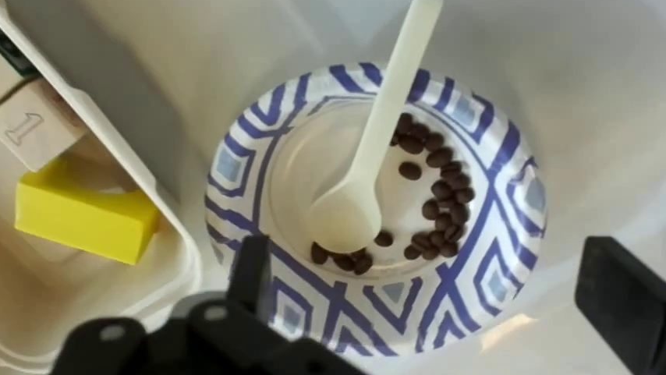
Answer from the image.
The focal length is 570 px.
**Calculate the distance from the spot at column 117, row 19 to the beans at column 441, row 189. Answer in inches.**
Around 6.7 inches, point to point.

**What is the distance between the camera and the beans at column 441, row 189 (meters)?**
The depth is 0.275 meters.

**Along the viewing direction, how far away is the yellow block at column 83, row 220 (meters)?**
The camera is 0.268 meters from the yellow block at column 83, row 220.

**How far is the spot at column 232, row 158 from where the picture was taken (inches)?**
That's 9.5 inches.

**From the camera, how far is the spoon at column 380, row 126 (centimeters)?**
22.8 centimeters from the camera.

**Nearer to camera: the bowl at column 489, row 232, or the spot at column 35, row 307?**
The bowl at column 489, row 232 sits closer.

